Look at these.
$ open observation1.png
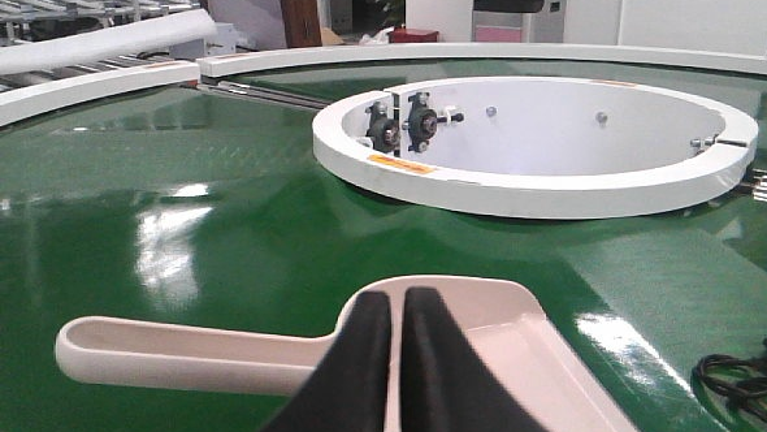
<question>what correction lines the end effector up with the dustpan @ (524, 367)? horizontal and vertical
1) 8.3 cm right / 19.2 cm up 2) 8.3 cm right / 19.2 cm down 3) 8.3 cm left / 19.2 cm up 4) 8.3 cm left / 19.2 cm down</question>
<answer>2</answer>
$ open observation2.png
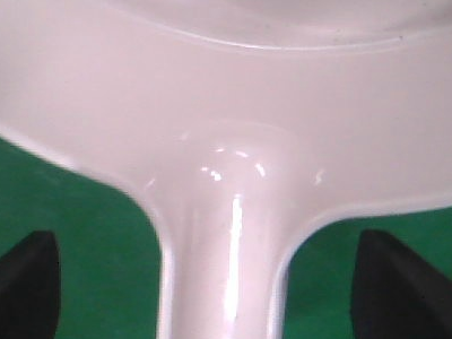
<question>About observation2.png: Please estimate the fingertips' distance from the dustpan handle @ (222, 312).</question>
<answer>1.5 cm</answer>
